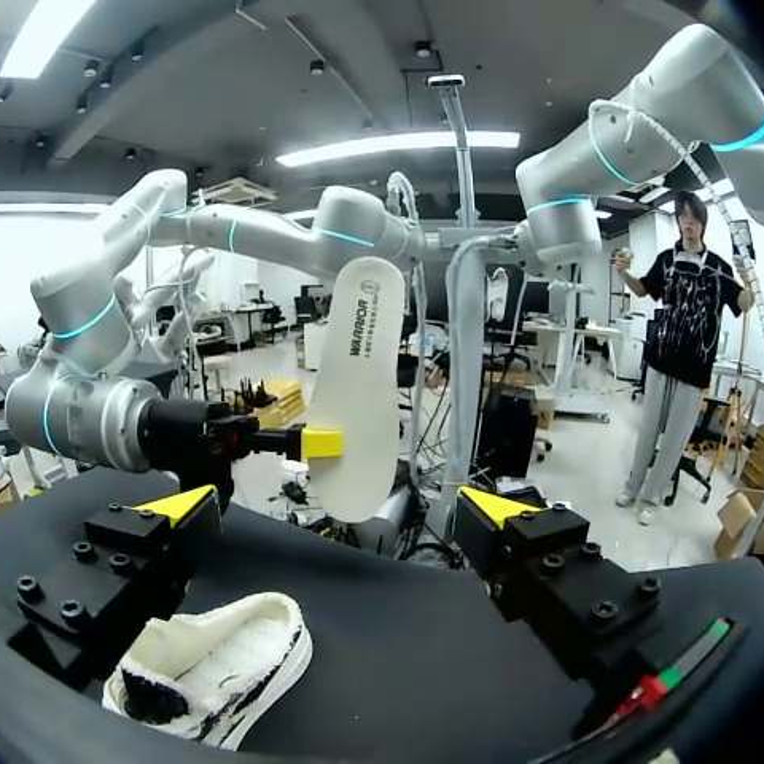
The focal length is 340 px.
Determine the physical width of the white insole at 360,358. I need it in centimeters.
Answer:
Approximately 7 centimeters.
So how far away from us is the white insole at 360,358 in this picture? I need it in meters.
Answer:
Approximately 0.30 meters.
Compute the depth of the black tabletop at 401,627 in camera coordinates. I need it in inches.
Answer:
Roughly 10 inches.
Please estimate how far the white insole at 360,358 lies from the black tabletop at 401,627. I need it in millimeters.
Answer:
It's about 264 millimeters.
